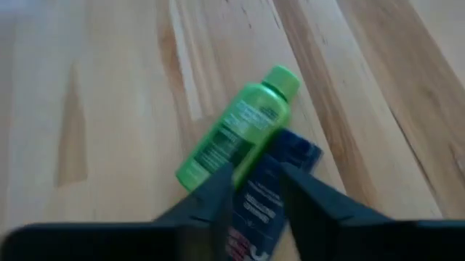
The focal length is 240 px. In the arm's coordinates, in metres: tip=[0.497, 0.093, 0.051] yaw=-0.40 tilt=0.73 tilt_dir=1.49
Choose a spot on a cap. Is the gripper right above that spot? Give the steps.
Cap: at (280, 78)
Spot straight below the gripper: (267, 175)
Offset right in the image ≈ 0.010 m
Offset up in the image ≈ 0.059 m
Image right, in the arm's axes = (cos(yaw), sin(yaw)) = (cos(-0.40), sin(-0.40)) = (0.921, -0.389)
Image up, in the arm's axes = (-sin(yaw), cos(yaw)) = (0.389, 0.921)
Move = offset right × image right + offset up × image up = 0.010 × (0.921, -0.389) + 0.059 × (0.389, 0.921) = (0.032, 0.050) m
New position = tip + move = (0.497, 0.093) + (0.032, 0.050) = (0.529, 0.143) m
Distance to move = √(0.032² + 0.050²) = 0.059 m
Lined up (within 0.02 m)? 0.059 ≥ 0.02, so no
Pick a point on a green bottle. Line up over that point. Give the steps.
Green bottle: at (256, 115)
Spot straight below the gripper: (267, 175)
Offset right in the image ≈ -0.005 m
Offset up in the image ≈ 0.035 m
Image right, in the arm's axes = (cos(yaw), sin(yaw)) = (cos(-0.40), sin(-0.40)) = (0.921, -0.389)
Image up, in the arm's axes = (-sin(yaw), cos(yaw)) = (0.389, 0.921)
Move = offset right × image right + offset up × image up = -0.005 × (0.921, -0.389) + 0.035 × (0.389, 0.921) = (0.009, 0.034) m
New position = tip + move = (0.497, 0.093) + (0.009, 0.034) = (0.506, 0.127) m
Distance to move = √(0.009² + 0.034²) = 0.035 m
Lined up before the move (within 0.02 m)? 0.035 ≥ 0.02, so no
